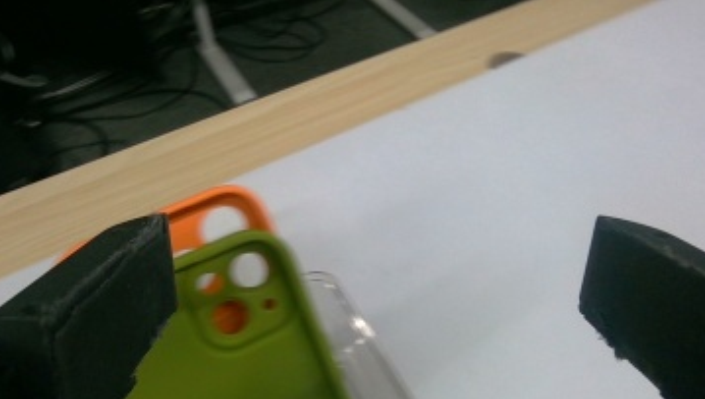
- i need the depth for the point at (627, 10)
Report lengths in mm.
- 495mm
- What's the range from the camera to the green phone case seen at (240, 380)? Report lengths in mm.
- 152mm
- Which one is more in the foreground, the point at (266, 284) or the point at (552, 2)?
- the point at (266, 284)
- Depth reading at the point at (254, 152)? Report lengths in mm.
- 352mm
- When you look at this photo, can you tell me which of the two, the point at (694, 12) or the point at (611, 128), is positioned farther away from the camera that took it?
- the point at (694, 12)
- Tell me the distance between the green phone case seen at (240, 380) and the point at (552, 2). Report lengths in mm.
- 539mm
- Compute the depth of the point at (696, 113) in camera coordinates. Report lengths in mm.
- 356mm
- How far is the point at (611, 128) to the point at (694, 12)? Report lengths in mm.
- 230mm
